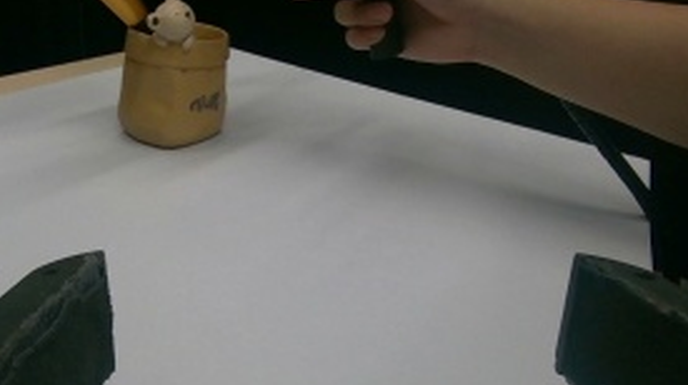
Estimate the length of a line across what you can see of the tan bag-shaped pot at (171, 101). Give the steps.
Real size ~ 7.5 cm
Edges: (122, 82), (225, 87)
Apparent size = sqrt((225 - 122)**2 + (87 - 82)**2) = 103 px
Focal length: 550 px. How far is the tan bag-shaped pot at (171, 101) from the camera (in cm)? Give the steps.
Distance from the camera = focal length * real size / apparent size = 550 * 7.5 / 103 = 40.0 cm
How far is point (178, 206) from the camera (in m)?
0.339
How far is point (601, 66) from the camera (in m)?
0.334
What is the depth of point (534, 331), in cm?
27.9
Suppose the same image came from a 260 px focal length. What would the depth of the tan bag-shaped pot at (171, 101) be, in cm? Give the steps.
Distance from the camera = focal length * real size / apparent size = 260 * 7.5 / 103 = 18.9 cm
